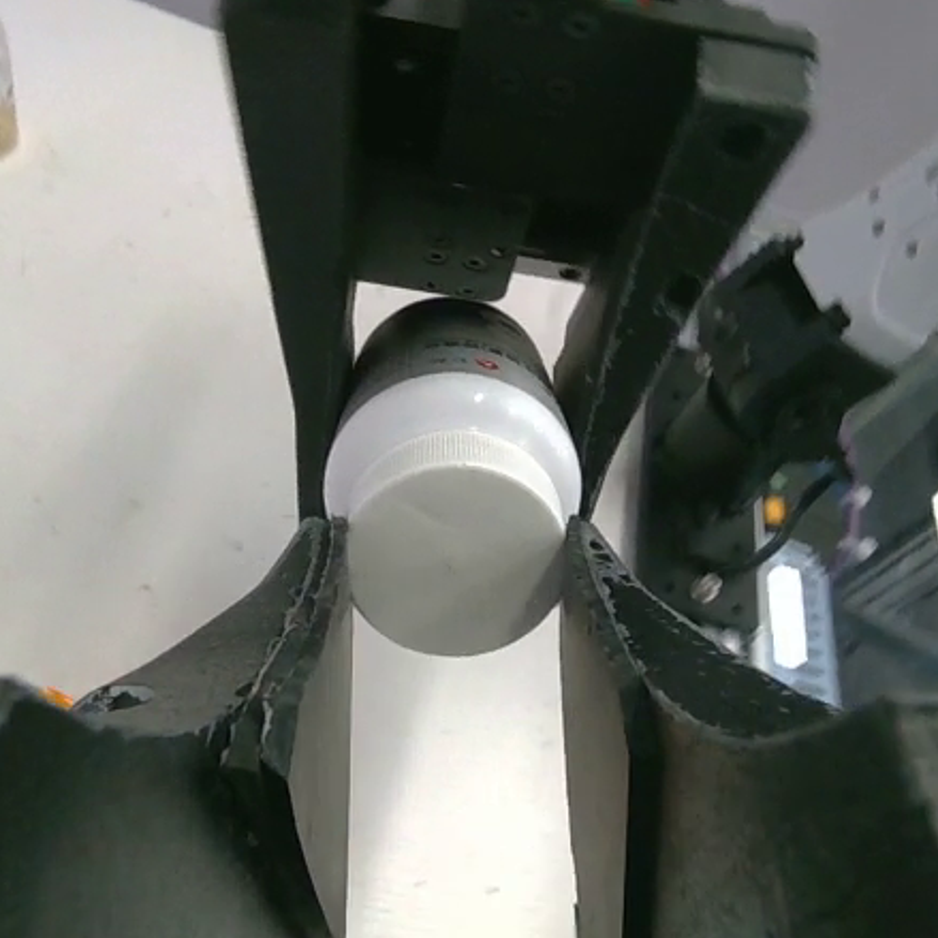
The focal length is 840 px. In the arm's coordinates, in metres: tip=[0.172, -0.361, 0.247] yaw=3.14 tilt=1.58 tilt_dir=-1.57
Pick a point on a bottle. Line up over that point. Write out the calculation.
Bottle: pixel (454, 462)
Spot straight below the gripper: (467, 539)
Error right in the image ≈ -0.007 m
Error up in the image ≈ 0.002 m
Image right, in the arm's axes = (cos(yaw), sin(yaw)) = (cos(3.14), sin(3.14)) = (-1.000, 0.002)
Image up, in the arm's axes = (-sin(yaw), cos(yaw)) = (-0.002, -1.000)
Move = error right * image right + error up * image up = -0.007 * (-1.000, 0.002) + 0.002 * (-0.002, -1.000) = (0.007, -0.002) m
New position = tip + move = (0.172, -0.361) + (0.007, -0.002) = (0.179, -0.363) m
Distance to move = sqrt(0.007^2 + (-0.002)^2) = 0.007 m
Lined up before moving (within 0.02 m)? 0.007 < 0.02, so yes
